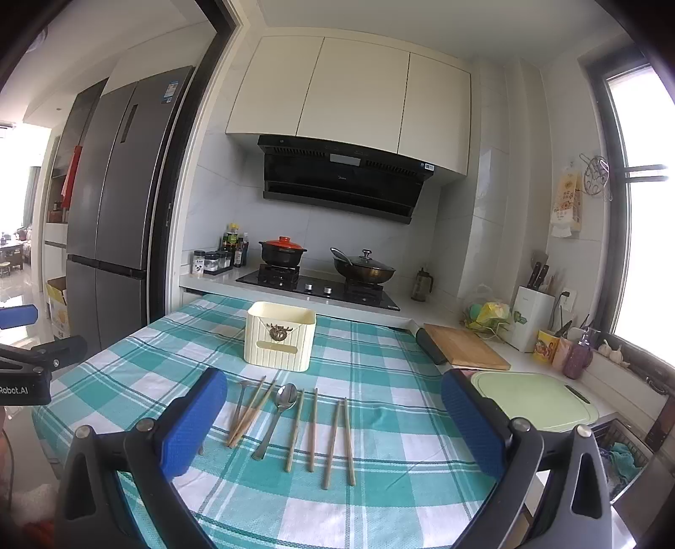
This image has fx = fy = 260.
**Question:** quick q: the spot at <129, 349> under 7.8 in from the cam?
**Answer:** Nope

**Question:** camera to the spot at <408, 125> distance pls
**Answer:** 41.8 in

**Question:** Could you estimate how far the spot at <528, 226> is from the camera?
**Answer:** 34.3 in

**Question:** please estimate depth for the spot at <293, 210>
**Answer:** 60.3 in

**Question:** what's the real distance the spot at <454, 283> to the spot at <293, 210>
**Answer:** 40.1 in

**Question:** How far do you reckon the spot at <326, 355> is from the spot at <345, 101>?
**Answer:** 46.2 in

